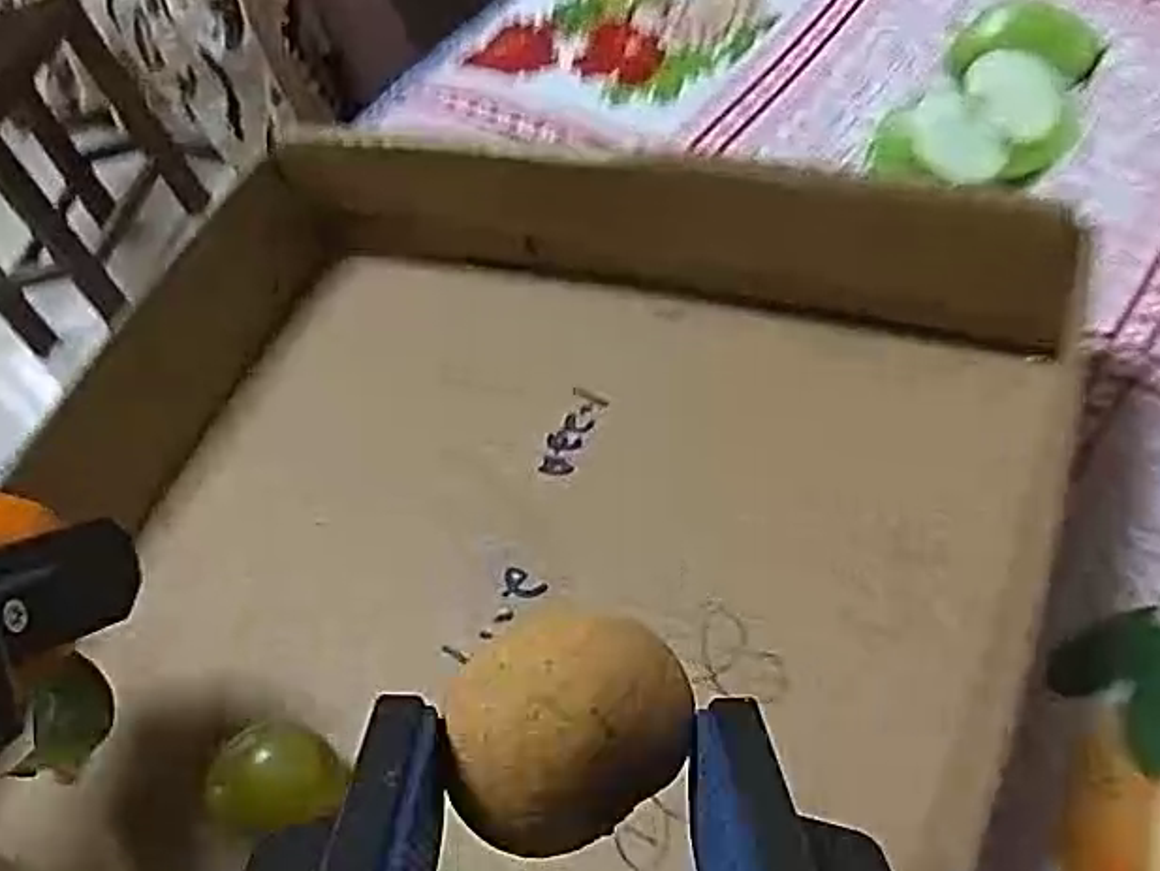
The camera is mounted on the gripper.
Query: To slide the green grape at (271, 772) toward the round tan fruit at (566, 730), which way should I push it, right or left, from the camera's view?
Result: Right.
Query: If the gripper traveled in a straight line from the camera to each object, which trip would be shorter, the green grape at (271, 772) or the round tan fruit at (566, 730)?
Result: The round tan fruit.
Query: To swap the round tan fruit at (566, 730) and the green grape at (271, 772), which way should someone at the camera slide the round tan fruit at (566, 730), right or left?
Result: Left.
